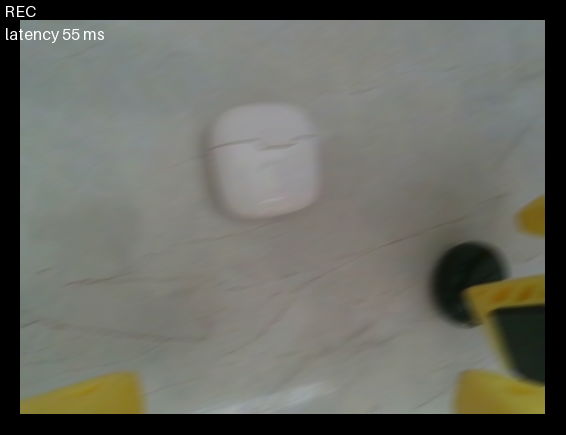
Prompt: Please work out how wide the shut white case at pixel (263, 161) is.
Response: 4.4 cm

